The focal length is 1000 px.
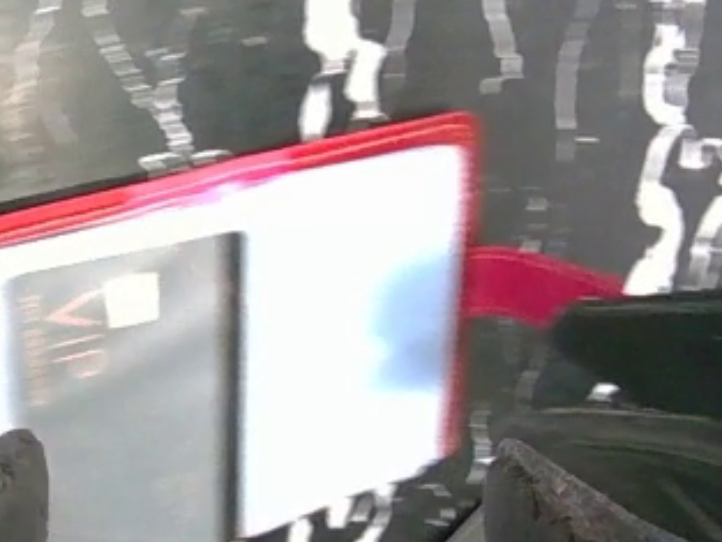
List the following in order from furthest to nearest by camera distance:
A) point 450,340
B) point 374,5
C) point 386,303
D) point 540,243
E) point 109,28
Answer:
1. point 540,243
2. point 450,340
3. point 386,303
4. point 374,5
5. point 109,28

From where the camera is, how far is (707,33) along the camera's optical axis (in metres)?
0.33

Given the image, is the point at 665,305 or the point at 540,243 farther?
the point at 540,243

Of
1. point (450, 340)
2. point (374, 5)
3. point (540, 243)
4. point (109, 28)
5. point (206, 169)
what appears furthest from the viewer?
point (540, 243)

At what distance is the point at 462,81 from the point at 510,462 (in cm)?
15.3

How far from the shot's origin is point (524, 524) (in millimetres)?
122

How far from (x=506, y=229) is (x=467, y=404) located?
0.189 feet

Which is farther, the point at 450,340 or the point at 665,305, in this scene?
the point at 450,340

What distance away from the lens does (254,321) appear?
0.748 ft

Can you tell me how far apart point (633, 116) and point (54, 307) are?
0.656 feet

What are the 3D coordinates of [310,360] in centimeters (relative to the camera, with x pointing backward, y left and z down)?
(-24.6, 1.3, 2.2)

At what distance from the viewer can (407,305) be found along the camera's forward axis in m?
0.26

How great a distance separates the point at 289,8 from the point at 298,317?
70 mm

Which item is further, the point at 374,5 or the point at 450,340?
the point at 450,340

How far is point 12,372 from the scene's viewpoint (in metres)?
0.19

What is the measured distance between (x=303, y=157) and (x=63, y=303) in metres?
0.07

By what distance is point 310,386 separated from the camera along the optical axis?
0.25 m

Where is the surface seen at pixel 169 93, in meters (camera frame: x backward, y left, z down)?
(-0.209, 0.040, -0.037)

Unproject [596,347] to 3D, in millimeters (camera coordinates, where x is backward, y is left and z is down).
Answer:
(-259, -59, 20)

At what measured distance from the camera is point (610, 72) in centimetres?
30.4

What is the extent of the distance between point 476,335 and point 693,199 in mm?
110

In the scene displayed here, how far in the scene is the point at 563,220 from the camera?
315 mm

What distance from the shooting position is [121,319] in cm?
20.4
